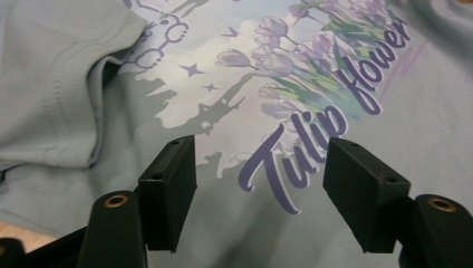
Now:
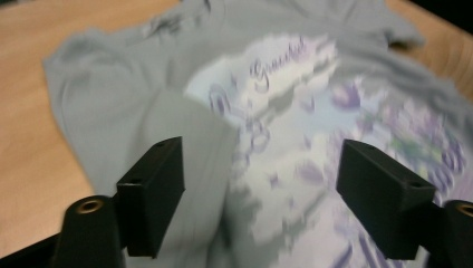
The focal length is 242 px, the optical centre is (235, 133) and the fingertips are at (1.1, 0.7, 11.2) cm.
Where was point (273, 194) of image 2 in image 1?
[190, 81]
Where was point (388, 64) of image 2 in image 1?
out of view
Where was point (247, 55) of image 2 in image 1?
out of view
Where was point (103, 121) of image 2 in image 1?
out of view
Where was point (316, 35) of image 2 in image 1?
out of view
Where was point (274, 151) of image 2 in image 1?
[193, 40]
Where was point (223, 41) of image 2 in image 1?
out of view
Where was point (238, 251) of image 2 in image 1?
[142, 135]
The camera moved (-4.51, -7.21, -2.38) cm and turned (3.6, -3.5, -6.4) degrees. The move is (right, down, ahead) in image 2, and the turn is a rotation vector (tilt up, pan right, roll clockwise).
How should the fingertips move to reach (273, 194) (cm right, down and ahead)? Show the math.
Match in image 1: (190, 81)
Lens distortion: small
Corrected for the turn = (190, 81) rotated by (-3.6, 3.5, 6.4) degrees = (211, 93)
Disparity in y = 93 − 194 = -101 px
Pixels from centre = 93 − 133 = -40 px
Depth = (focal length × move down − pixels from centre × move ahead) ÷ disparity = (242 × (-7.21) − (-40) × (-2.38)) ÷ (-101) = (-1744.82 − 95.2) ÷ (-101) = -1840.02 ÷ (-101) = 18.2 cm
Right of the camera = (x − centre x) × depth ÷ focal length = (273 − 235) × 18.2 ÷ 242 = 2.9 cm
Down from the camera = (y − centre y) × depth ÷ focal length = (194 − 133) × 18.2 ÷ 242 = 4.6 cm
From the fingertips = (right, down, depth) − fingertips = (2.9, 4.6, 18.2) − (1.1, 0.7, 11.2) = (1.8, 3.9, 7.0) cm
If I closed now, would that point be between the fingertips? no
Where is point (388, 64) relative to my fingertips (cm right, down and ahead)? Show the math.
Match in image 1: out of view, so can't triangulate
Estimated depth ≈ 25.4 cm
Right of the camera ≈ 16.3 cm
Down from the camera ≈ -7.4 cm
From the fingertips = (right, down, depth) − fingertips = (16.3, -7.4, 25.4) − (1.1, 0.7, 11.2) = (15.2, -8.1, 14.2) cm
If I closed now, would that point be between the fingertips? no
